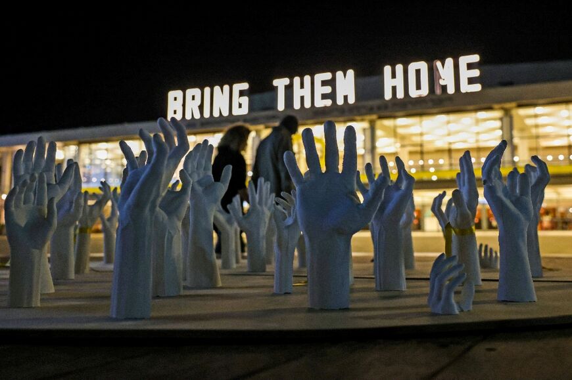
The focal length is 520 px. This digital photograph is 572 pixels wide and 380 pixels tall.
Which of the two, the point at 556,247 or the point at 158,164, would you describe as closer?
the point at 158,164

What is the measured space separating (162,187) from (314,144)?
110 cm

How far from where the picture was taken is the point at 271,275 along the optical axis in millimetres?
6766

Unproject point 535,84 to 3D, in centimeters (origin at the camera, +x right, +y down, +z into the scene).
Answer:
(1000, -424, 2095)

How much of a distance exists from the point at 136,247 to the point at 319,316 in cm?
119

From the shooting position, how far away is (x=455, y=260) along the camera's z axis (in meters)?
3.36

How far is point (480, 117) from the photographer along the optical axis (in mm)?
23672

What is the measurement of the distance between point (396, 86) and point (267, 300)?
71.3 feet

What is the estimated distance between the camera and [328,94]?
25.6m

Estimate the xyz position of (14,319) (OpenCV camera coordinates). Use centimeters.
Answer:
(-159, 76, 305)

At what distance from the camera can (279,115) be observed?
82.8 feet

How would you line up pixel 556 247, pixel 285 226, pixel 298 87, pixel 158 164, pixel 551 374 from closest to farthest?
pixel 551 374
pixel 158 164
pixel 285 226
pixel 556 247
pixel 298 87

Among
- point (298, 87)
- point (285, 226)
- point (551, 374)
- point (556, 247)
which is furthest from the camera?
point (298, 87)

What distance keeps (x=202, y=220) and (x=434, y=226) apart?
2204 cm

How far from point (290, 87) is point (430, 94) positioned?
7417mm

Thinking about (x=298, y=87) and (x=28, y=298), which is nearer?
(x=28, y=298)

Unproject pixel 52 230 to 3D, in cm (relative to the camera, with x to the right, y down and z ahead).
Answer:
(-176, 31, 396)

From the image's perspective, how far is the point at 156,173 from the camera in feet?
10.7

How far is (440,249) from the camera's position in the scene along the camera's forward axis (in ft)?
64.2

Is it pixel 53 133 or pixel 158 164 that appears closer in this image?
pixel 158 164

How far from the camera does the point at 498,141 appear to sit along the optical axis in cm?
2480

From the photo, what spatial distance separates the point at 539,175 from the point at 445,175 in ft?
56.4

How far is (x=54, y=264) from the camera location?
21.2ft
